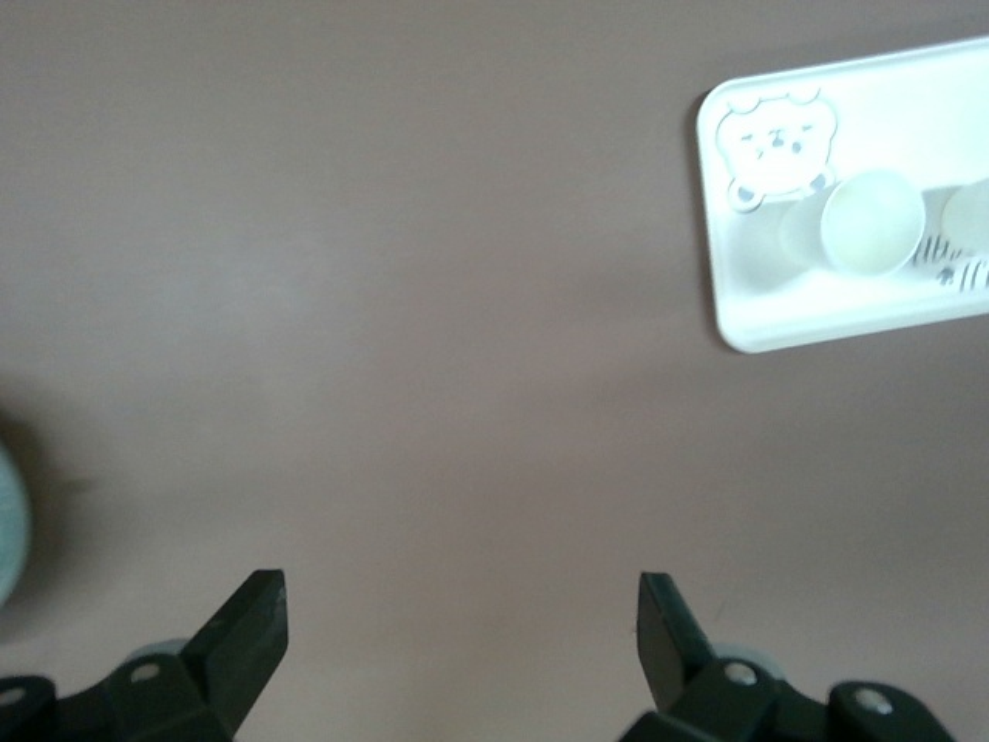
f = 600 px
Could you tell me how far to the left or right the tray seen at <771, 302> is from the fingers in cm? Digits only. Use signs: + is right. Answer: 24.3
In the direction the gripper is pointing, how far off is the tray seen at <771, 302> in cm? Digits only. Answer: 35.8
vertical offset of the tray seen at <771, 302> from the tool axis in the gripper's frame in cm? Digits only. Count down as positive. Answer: -9.6
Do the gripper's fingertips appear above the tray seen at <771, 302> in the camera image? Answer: no
